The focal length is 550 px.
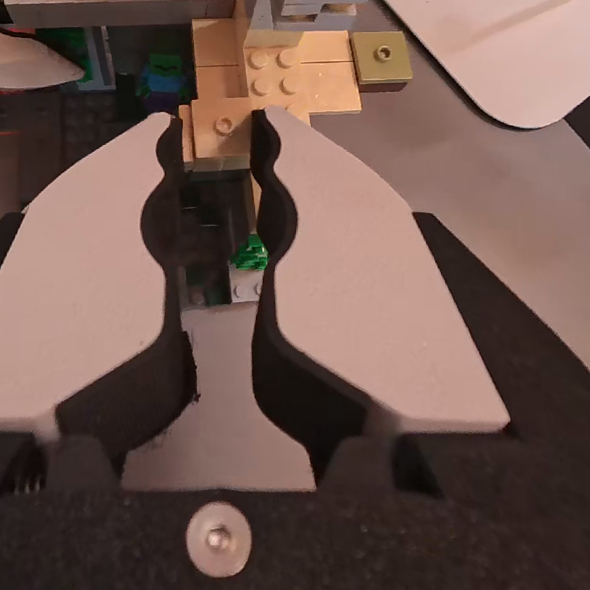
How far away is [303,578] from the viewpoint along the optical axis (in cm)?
5.5

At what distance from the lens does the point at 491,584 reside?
0.188 feet

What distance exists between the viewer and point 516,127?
266 millimetres

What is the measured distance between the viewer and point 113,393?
70 mm

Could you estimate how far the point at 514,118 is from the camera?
10.30 inches

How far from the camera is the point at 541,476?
6.9 centimetres

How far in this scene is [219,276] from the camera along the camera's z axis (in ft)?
0.739

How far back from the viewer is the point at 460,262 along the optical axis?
0.091 metres

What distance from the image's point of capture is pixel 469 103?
10.32 inches
